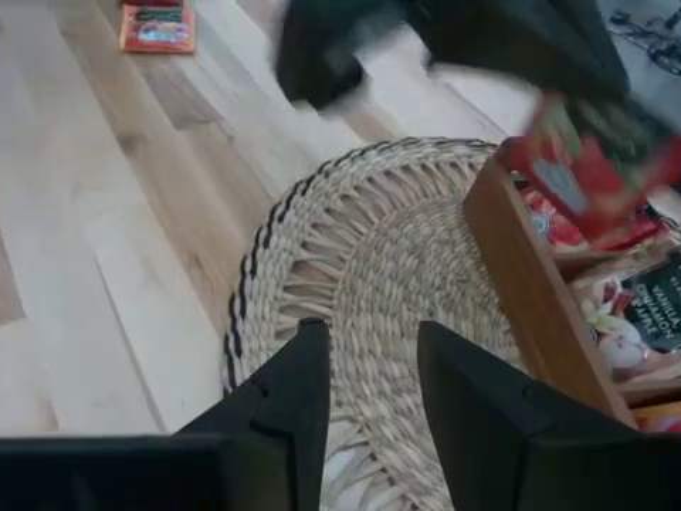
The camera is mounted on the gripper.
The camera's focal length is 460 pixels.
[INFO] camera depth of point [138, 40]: 41 centimeters
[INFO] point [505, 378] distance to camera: 8 centimeters
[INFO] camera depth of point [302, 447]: 7 centimeters
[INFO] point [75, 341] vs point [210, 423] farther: point [75, 341]
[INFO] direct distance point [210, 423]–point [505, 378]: 5 centimeters
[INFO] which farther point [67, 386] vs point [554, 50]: point [67, 386]
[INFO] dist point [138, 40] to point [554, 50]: 37 centimeters
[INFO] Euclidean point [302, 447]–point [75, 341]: 23 centimeters
